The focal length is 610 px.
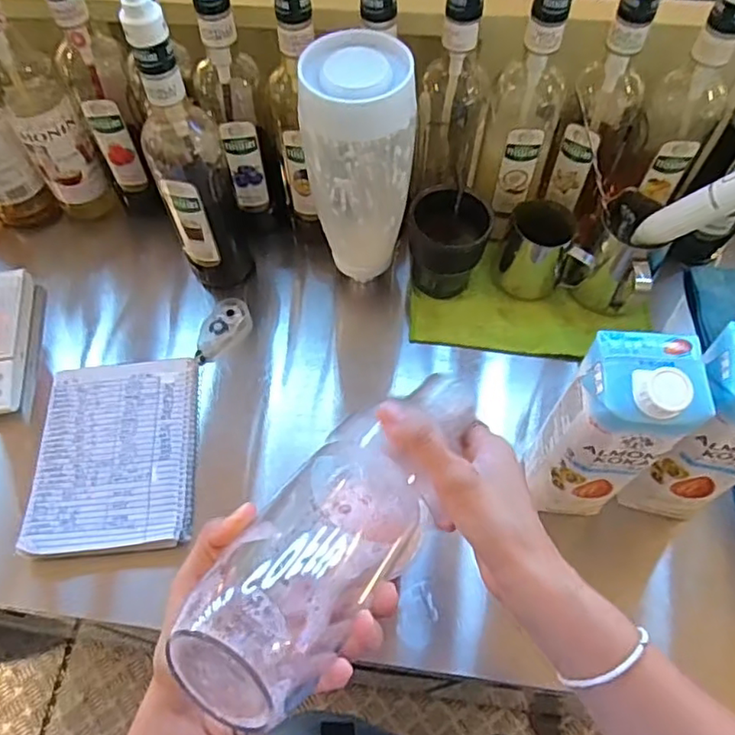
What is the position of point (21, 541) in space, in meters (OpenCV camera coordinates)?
(-0.313, 0.157, 0.552)

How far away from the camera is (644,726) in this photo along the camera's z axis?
1.032 feet

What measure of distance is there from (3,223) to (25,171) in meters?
0.112

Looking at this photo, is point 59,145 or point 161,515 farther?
point 59,145

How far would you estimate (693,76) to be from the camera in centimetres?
57.3

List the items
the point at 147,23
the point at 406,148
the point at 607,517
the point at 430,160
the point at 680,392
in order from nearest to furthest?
1. the point at 680,392
2. the point at 147,23
3. the point at 406,148
4. the point at 607,517
5. the point at 430,160

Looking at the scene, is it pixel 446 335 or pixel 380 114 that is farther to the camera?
pixel 446 335

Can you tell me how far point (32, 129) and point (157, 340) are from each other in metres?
0.489

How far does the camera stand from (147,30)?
46.9 cm

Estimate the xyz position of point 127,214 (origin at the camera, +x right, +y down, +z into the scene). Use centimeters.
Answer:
(-31.0, -19.8, 79.0)

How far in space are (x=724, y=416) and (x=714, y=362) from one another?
38 mm

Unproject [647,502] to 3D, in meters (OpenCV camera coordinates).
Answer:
(0.257, 0.124, 0.560)

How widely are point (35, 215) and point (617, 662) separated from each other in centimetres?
79.1

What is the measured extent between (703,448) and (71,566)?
583 mm

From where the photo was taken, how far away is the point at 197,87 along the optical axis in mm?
608

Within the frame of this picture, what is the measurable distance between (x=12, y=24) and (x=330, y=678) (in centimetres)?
65.7

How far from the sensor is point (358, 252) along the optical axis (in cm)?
65.0

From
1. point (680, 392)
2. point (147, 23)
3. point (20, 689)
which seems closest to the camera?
point (680, 392)

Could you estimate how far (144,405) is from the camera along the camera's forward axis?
0.635 m

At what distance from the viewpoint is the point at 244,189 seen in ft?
2.288

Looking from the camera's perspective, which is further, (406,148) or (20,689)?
(20,689)

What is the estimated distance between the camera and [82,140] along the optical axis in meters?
0.691

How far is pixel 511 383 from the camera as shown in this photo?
4.274 feet
